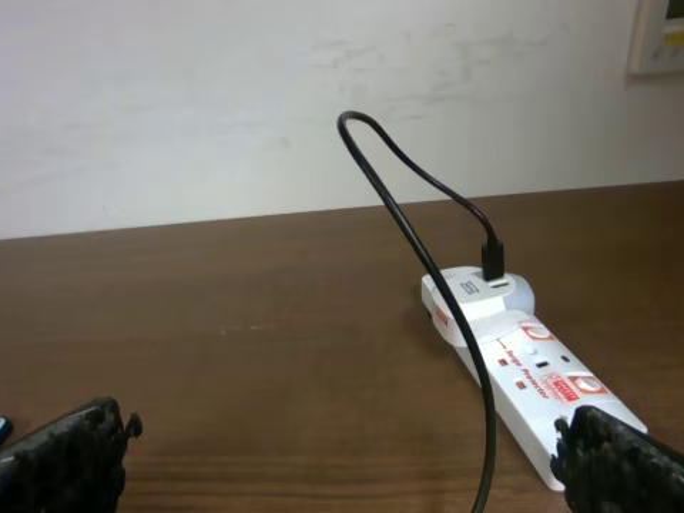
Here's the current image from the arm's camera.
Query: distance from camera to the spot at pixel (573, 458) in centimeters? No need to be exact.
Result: Approximately 9 cm.
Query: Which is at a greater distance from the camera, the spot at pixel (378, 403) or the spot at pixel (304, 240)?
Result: The spot at pixel (304, 240).
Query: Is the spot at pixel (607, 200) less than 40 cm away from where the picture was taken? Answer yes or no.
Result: No.
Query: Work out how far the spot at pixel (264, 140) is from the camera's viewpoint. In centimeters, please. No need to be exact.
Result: Approximately 58 cm.
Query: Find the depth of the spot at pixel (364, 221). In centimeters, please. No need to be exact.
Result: Approximately 59 cm.
